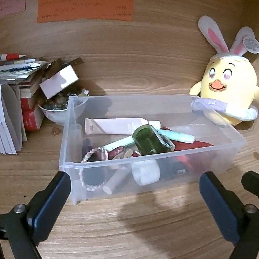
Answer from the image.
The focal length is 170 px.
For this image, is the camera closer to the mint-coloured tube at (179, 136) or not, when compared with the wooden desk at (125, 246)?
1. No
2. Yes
1
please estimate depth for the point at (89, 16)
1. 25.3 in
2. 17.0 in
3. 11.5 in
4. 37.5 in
3
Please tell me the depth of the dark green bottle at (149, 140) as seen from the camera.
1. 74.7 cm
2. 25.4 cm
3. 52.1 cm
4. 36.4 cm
2
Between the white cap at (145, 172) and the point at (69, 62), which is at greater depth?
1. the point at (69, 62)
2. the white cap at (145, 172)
1
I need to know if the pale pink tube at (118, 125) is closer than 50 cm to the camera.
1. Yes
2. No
1
